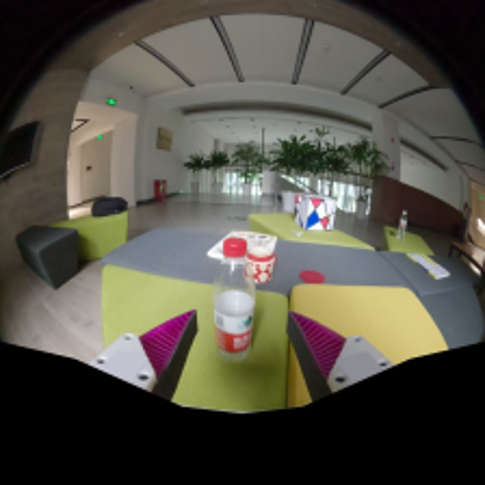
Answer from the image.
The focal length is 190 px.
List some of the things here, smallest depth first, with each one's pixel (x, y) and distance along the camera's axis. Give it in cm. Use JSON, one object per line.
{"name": "red round lid", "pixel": [232, 247], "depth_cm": 23.7}
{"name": "plastic water bottle", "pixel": [234, 286], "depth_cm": 25.0}
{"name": "red white paper cup", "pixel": [260, 263], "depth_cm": 54.2}
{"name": "red round lid", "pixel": [308, 276], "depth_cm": 60.8}
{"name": "white paper", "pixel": [269, 241], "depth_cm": 89.3}
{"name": "black bag", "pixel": [102, 206], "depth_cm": 138.2}
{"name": "green potted plant", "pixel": [369, 163], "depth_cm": 331.6}
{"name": "green potted plant", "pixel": [295, 154], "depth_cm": 346.9}
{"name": "green potted plant", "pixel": [336, 163], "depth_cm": 351.0}
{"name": "green potted plant", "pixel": [317, 165], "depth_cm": 358.7}
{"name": "red fire extinguisher box", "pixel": [159, 185], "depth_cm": 480.4}
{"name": "green potted plant", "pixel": [217, 161], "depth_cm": 583.4}
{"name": "green potted plant", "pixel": [250, 161], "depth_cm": 592.6}
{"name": "green potted plant", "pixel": [195, 163], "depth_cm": 602.3}

